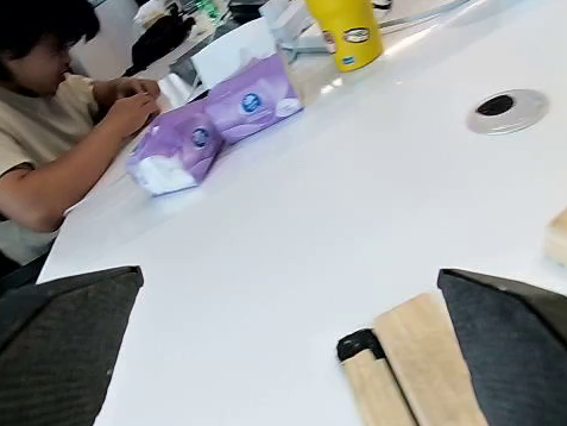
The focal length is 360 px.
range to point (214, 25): 118.2 centimeters
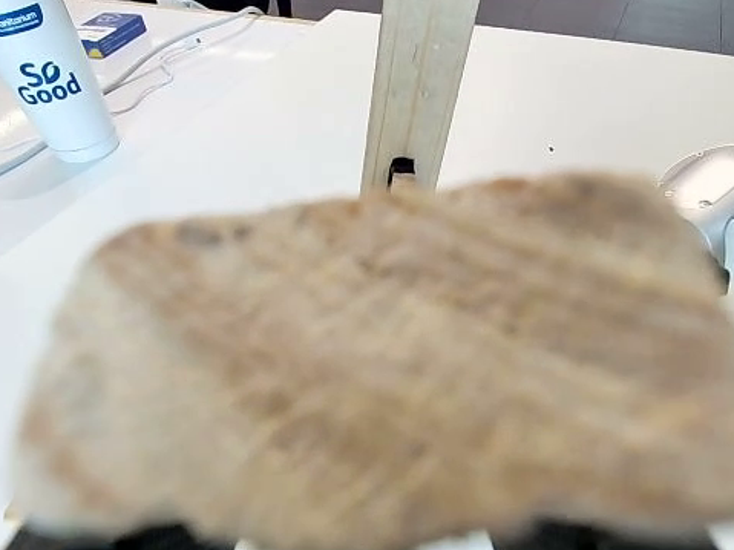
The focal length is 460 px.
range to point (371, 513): 5.9 centimeters
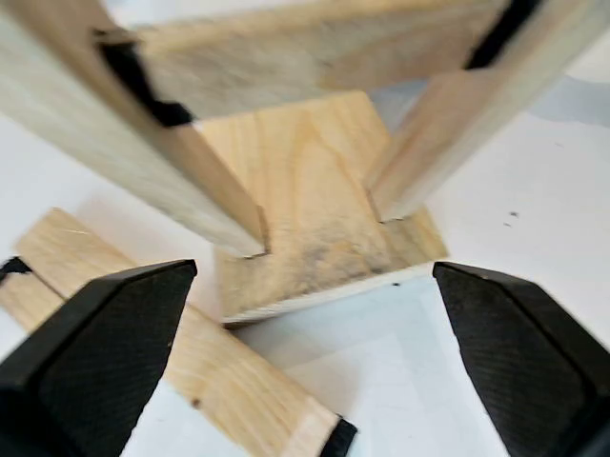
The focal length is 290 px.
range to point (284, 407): 12.7 centimeters
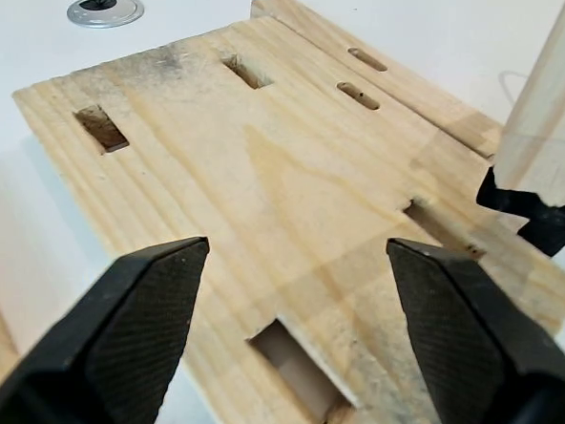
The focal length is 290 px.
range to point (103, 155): 13.3 centimeters
